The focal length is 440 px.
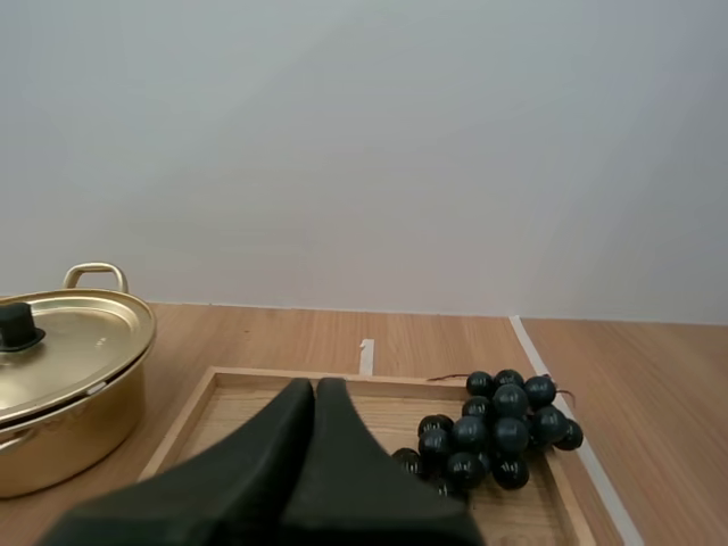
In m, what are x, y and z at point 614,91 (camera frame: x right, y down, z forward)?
(0.230, -0.172, 0.404)

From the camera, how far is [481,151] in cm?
43.0

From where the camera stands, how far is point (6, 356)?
28.2 centimetres

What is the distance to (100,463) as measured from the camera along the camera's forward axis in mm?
299

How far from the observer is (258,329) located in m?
0.46

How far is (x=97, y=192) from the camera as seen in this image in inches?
18.19

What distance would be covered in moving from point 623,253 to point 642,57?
0.617 feet

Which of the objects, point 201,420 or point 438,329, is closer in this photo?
point 201,420

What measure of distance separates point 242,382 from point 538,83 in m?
0.37

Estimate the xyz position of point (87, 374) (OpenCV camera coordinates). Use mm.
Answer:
(-176, 61, 275)

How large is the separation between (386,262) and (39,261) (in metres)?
0.40

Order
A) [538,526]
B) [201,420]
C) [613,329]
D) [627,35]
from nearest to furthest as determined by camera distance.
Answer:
[538,526], [201,420], [627,35], [613,329]

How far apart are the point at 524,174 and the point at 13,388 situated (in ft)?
1.45

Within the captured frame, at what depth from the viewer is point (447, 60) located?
400 mm

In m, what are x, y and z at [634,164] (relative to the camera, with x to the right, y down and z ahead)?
(0.262, -0.111, 0.428)

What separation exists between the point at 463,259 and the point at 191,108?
31.4cm

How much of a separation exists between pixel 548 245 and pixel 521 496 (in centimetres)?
27.3

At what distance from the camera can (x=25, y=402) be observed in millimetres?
249

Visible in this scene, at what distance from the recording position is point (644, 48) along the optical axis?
0.39 metres

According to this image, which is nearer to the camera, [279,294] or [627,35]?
[627,35]

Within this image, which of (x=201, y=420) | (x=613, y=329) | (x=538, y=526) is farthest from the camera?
(x=613, y=329)

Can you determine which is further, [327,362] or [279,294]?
[279,294]

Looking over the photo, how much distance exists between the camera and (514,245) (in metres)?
0.47
